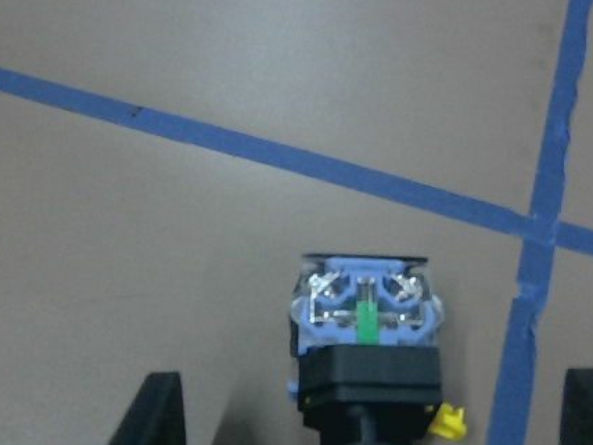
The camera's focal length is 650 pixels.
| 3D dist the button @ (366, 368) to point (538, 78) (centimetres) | 14 |
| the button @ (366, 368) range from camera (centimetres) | 15 |
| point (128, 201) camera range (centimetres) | 21 |
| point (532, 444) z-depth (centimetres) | 17 |
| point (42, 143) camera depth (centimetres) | 22 |
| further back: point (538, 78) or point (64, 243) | point (538, 78) |
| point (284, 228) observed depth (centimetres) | 20 |
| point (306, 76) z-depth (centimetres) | 23 |
